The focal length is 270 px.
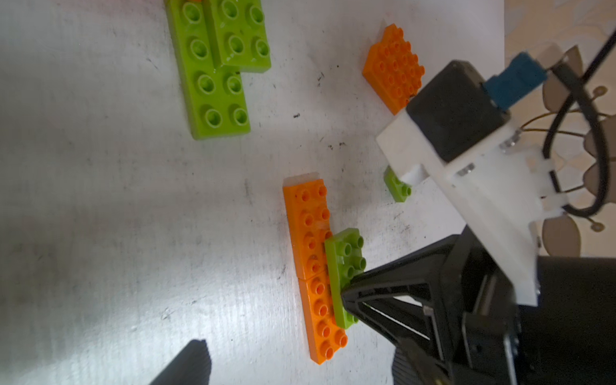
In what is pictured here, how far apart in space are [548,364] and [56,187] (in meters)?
0.220

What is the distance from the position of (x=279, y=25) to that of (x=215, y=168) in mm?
103

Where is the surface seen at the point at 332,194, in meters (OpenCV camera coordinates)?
(0.019, 0.002, 0.219)

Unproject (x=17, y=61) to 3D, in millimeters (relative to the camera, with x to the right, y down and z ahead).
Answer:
(-113, -48, 103)

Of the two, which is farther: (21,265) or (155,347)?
(155,347)

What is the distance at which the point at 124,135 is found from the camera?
126mm

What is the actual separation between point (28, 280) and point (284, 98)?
15.9 centimetres

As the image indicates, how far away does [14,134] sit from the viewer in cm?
10.2

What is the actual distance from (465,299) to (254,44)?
0.163 metres

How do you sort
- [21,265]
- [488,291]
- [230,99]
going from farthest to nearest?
1. [230,99]
2. [488,291]
3. [21,265]

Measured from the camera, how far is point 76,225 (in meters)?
0.114

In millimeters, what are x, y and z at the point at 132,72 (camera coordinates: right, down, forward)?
(-84, -54, 129)

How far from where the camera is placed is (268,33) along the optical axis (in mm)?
179

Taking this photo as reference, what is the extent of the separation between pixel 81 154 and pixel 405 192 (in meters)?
0.247

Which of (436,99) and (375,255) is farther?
(375,255)

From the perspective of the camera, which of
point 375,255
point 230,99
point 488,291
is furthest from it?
point 375,255

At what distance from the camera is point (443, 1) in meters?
0.353

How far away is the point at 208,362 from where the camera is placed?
94mm

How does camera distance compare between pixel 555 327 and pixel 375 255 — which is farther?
pixel 375 255

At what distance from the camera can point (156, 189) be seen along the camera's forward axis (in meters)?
0.135

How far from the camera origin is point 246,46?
0.147 meters

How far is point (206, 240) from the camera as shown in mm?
151

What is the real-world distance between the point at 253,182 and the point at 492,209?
13.0 cm
